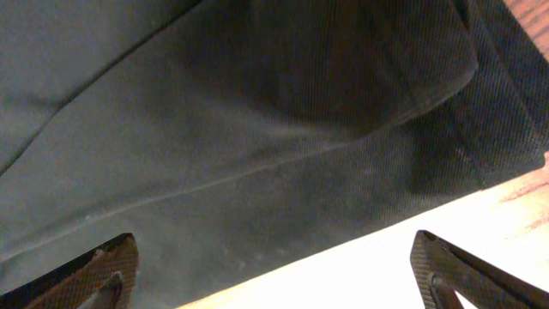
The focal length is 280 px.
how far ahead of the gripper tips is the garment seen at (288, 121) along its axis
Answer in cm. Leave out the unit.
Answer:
5
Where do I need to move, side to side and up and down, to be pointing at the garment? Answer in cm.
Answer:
1 right / 3 up
